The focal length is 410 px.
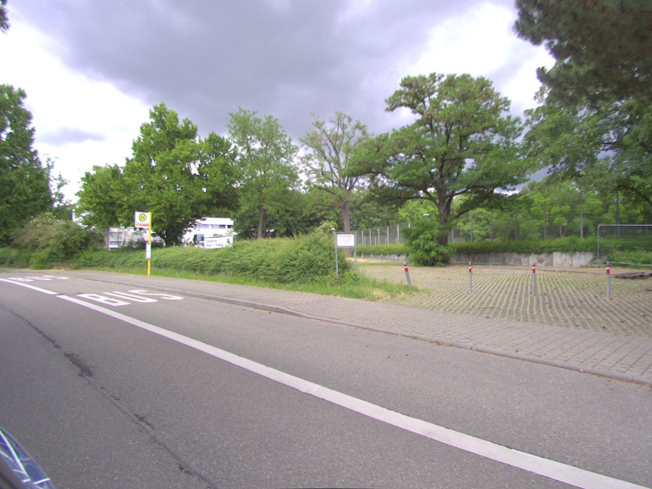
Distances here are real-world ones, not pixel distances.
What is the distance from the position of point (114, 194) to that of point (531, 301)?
27.3 meters

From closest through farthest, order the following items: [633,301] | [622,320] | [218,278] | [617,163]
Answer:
[622,320] < [633,301] < [218,278] < [617,163]

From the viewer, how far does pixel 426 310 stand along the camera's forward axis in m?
9.18

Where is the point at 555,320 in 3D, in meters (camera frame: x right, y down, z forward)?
(4.51, 1.45, 7.96)

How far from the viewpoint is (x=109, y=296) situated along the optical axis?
536 inches

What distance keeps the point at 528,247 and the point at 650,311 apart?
56.3ft

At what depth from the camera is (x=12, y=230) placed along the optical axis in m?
39.7

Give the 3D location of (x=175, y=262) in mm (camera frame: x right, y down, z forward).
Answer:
(-8375, 981, 22673)

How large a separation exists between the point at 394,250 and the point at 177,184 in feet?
73.5

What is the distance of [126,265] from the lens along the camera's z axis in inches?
1088

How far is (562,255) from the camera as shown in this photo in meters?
22.2

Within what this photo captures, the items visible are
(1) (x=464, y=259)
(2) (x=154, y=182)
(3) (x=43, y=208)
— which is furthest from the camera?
(3) (x=43, y=208)

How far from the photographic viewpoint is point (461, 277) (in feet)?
56.9

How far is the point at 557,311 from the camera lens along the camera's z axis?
8.74 metres

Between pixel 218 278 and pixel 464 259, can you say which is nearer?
pixel 218 278

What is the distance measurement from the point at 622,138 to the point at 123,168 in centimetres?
3474

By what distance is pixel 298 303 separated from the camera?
10470mm

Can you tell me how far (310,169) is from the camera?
45.0 metres

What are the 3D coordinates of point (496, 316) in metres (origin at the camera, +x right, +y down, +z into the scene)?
(3.57, 1.46, 8.47)

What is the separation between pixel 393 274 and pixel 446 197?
9814mm

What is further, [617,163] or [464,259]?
[464,259]

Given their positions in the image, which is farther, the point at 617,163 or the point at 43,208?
the point at 43,208

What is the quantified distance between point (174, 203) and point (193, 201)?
1405 millimetres
